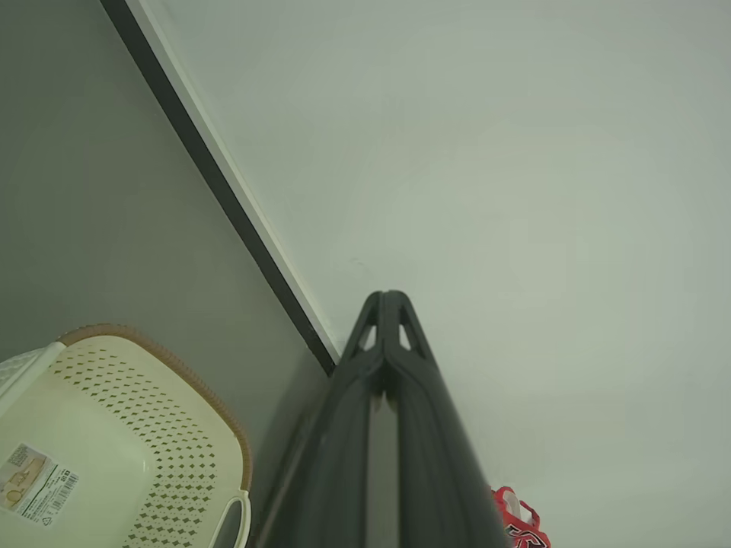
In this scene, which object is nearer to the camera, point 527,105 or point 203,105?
point 527,105

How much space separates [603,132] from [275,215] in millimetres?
500

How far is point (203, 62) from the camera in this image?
1.826 feet

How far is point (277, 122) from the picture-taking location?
1.847 feet

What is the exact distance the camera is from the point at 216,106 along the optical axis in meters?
0.576

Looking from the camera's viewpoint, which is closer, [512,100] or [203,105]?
[512,100]

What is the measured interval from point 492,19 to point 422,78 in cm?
10.7

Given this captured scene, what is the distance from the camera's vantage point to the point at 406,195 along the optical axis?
57.0 cm

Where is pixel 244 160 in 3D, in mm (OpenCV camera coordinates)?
(-190, -180, 596)

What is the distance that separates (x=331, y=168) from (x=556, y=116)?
32.3 centimetres

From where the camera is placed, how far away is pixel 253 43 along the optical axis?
52.5 cm

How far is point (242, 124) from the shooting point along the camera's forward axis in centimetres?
57.7

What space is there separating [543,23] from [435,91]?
149mm

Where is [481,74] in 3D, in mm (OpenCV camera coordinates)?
(153, -262, 480)

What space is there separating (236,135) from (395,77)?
25.9 centimetres

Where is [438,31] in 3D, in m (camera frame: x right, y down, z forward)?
(0.095, -0.311, 0.472)

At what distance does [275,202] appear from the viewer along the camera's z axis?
24.36 inches

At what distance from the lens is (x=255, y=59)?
53.2cm

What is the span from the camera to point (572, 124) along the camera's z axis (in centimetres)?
48.0

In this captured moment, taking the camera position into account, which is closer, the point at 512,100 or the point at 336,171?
the point at 512,100

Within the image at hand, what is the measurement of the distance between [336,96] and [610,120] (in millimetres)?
372
